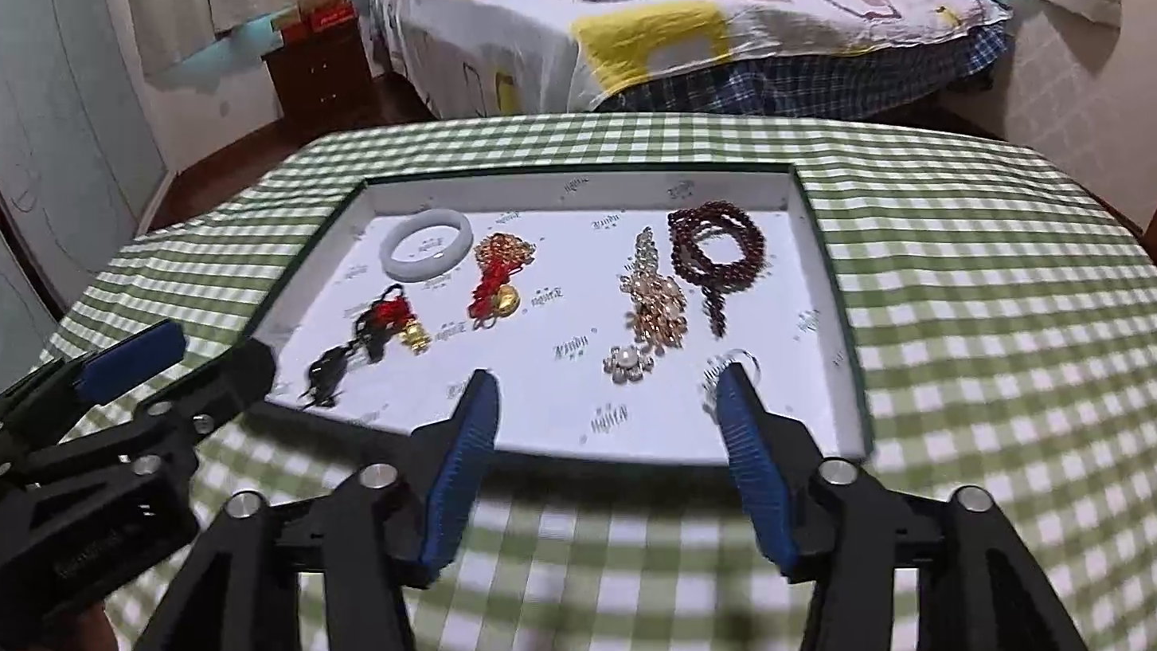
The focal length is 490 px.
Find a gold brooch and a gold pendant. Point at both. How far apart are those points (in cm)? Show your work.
Gold brooch: pixel (655, 300), depth ≈ 26.7 cm
Gold pendant: pixel (416, 337), depth ≈ 26.2 cm
Offset in the image plane ≈ 13.7 cm
Depth offset = 26.7 - 26.2 = 0.5 cm
Total distance = √(offset in the image plane² + depth offset²) = √(13.7² + 0.5²) = 13.7 cm
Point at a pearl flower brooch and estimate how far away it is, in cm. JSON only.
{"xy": [625, 361], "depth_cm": 23.8}
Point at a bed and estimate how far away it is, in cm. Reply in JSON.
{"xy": [682, 17], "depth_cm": 55.2}
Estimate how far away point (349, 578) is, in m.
0.050
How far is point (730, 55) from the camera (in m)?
0.594
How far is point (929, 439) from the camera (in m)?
0.180
